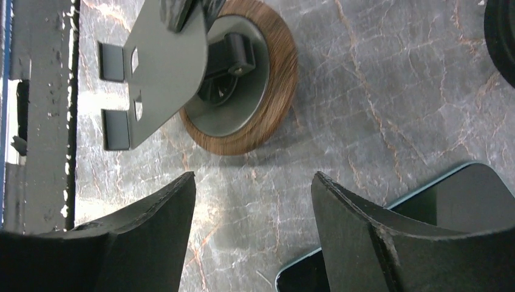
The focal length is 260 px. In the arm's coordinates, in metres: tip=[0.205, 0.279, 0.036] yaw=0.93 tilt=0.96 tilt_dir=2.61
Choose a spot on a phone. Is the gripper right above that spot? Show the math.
Phone: pixel (464, 203)
Going straight down, the gripper lands at: (260, 174)
Error right in the image ≈ 0.121 m
Error up in the image ≈ -0.016 m
Image right, in the arm's axes = (cos(yaw), sin(yaw)) = (cos(0.93), sin(0.93)) = (0.598, 0.802)
Image up, in the arm's axes = (-sin(yaw), cos(yaw)) = (-0.802, 0.598)
Move = error right * image right + error up * image up = 0.121 * (0.598, 0.802) + (-0.016) * (-0.802, 0.598) = (0.085, 0.087) m
New position = tip + move = (0.205, 0.279) + (0.085, 0.087) = (0.290, 0.366) m
Distance to move = sqrt(0.085^2 + 0.087^2) = 0.122 m
Lined up (within 0.02 m)? 0.122 >= 0.02, so no
